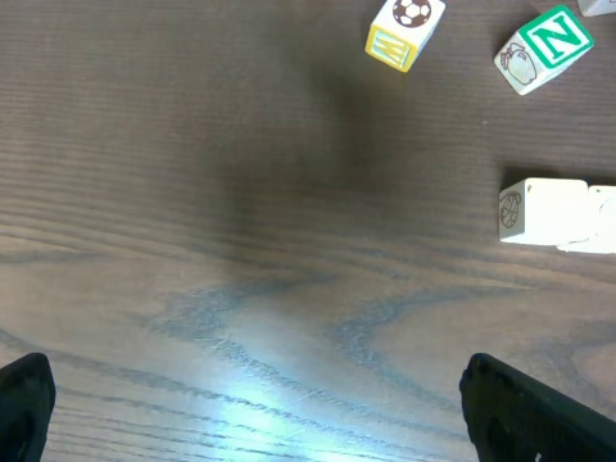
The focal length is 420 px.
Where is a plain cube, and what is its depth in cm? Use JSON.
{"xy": [542, 204], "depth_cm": 20.8}
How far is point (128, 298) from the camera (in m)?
0.258
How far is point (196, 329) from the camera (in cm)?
25.0
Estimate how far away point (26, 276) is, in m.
0.268
